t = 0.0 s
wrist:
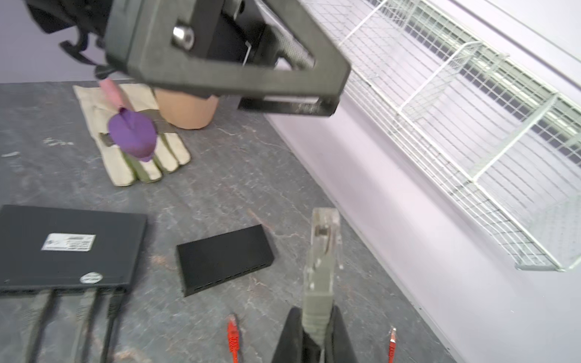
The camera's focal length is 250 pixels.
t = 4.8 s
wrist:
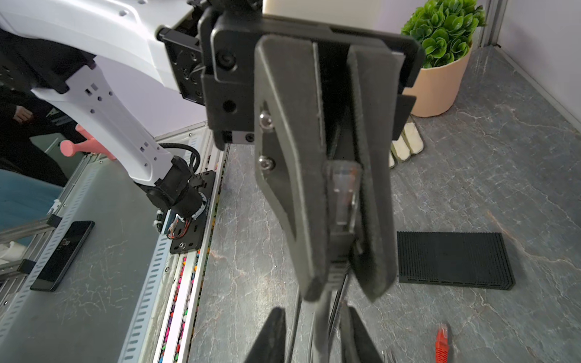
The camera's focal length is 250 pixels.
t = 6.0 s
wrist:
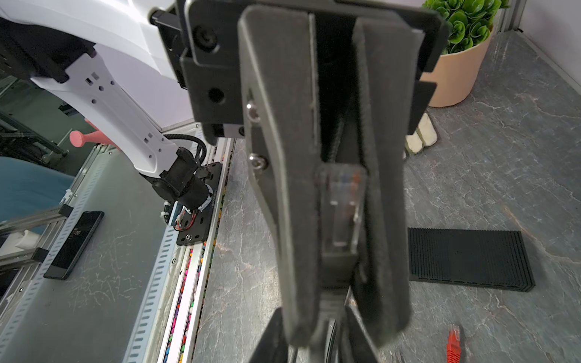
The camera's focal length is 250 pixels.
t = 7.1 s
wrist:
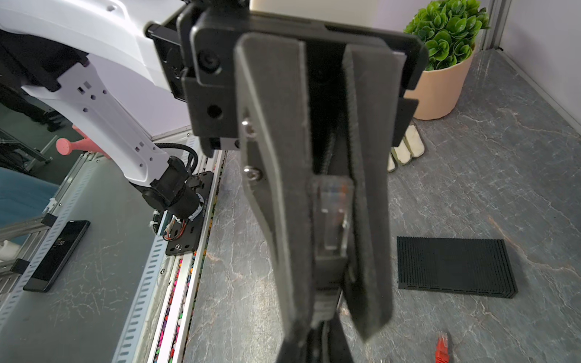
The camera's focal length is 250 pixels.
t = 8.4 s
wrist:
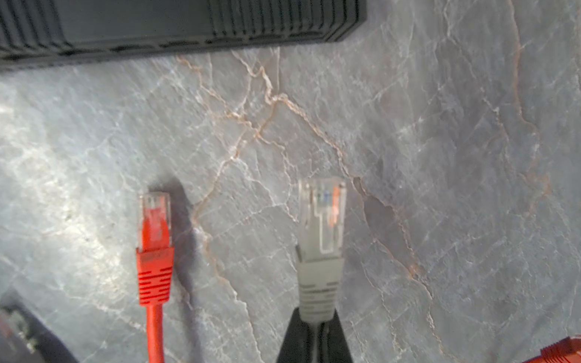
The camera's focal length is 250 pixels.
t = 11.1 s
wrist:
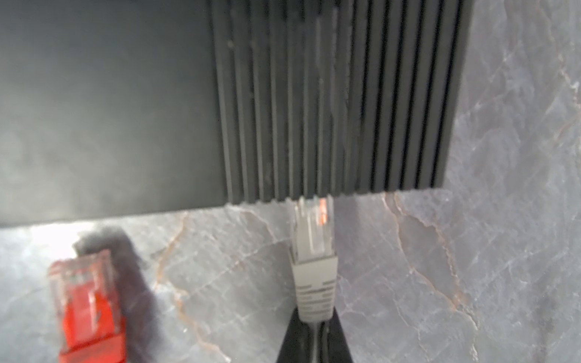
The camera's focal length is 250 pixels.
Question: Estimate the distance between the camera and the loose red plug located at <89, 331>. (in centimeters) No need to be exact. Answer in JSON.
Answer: {"answer_cm": 7}

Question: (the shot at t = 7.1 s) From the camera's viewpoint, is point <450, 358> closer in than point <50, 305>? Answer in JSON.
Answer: {"answer": true}

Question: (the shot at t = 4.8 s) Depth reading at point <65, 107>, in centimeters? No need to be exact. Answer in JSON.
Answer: {"answer_cm": 33}

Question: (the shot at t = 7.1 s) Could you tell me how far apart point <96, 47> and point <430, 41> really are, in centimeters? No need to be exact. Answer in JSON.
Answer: {"answer_cm": 46}

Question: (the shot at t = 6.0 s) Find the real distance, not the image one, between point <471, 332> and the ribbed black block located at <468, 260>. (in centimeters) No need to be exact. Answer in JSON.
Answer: {"answer_cm": 8}

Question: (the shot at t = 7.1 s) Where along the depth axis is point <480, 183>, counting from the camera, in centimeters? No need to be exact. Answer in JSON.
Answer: {"answer_cm": 40}

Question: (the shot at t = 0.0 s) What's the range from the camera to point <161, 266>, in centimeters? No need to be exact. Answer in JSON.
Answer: {"answer_cm": 39}

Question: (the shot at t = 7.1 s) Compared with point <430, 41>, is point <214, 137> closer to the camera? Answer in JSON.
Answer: {"answer": true}

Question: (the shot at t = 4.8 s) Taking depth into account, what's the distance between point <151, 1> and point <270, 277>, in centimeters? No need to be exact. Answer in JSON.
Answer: {"answer_cm": 39}

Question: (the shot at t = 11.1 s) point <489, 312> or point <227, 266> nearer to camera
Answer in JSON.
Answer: {"answer": "point <227, 266>"}

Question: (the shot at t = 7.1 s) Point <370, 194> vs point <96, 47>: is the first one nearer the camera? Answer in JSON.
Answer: {"answer": true}

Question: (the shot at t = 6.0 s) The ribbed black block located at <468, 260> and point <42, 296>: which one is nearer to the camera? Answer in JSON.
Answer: {"answer": "ribbed black block located at <468, 260>"}

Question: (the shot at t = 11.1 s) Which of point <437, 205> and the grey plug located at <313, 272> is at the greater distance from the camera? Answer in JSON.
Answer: {"answer": "point <437, 205>"}

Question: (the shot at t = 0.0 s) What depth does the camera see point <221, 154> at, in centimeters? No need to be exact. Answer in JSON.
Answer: {"answer_cm": 57}

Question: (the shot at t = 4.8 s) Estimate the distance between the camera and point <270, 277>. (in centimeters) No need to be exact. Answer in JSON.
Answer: {"answer_cm": 45}

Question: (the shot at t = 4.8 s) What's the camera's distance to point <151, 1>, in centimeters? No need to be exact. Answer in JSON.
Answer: {"answer_cm": 22}

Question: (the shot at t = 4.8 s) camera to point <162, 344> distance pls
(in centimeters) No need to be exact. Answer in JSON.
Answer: {"answer_cm": 46}

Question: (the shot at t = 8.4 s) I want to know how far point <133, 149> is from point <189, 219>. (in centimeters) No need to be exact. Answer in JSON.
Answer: {"answer_cm": 4}

